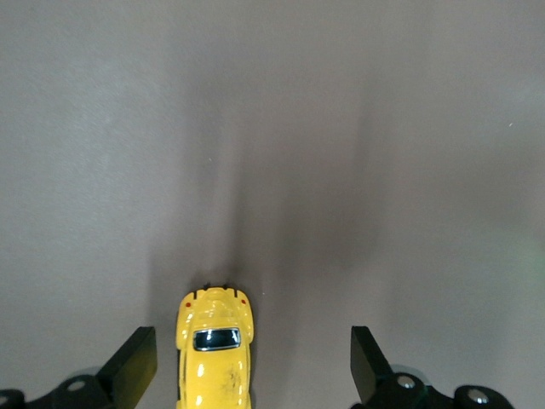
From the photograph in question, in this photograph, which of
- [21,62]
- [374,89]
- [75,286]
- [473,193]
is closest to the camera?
[21,62]

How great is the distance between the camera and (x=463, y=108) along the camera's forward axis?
23.2 centimetres

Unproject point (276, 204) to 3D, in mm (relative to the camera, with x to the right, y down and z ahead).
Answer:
(1, -2, 212)

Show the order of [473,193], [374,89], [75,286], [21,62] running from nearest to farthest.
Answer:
[21,62], [75,286], [374,89], [473,193]

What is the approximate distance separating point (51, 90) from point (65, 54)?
0.81 inches

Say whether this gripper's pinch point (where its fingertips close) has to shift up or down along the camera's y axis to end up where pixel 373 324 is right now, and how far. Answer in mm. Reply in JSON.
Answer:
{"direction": "down", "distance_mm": 23}

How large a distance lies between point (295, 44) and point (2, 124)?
16.9 cm

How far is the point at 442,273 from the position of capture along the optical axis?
0.814 feet

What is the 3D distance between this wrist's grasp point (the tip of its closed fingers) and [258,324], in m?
0.060

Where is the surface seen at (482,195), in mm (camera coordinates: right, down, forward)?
(156, -10, 246)

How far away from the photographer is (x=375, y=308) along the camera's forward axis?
0.240 meters

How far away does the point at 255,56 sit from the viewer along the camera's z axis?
19.7 centimetres

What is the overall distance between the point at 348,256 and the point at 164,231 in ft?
0.403

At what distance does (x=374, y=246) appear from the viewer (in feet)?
0.762

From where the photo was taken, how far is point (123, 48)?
0.181 meters

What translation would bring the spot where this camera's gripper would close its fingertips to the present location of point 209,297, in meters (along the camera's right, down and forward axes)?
(-0.029, -0.009, 0.033)

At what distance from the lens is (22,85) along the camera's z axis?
0.173 meters

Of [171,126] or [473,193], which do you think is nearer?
[171,126]

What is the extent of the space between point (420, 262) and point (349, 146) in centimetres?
10.2

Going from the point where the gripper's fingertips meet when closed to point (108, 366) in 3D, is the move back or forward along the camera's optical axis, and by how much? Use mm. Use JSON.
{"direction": "back", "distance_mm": 48}

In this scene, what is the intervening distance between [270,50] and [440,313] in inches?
8.92

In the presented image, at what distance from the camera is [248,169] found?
205 mm

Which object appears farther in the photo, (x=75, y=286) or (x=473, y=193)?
(x=473, y=193)

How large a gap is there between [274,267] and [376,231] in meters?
0.076

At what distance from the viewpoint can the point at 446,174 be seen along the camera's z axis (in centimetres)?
23.7

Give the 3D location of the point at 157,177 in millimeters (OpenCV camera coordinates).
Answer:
(-69, -18, 195)
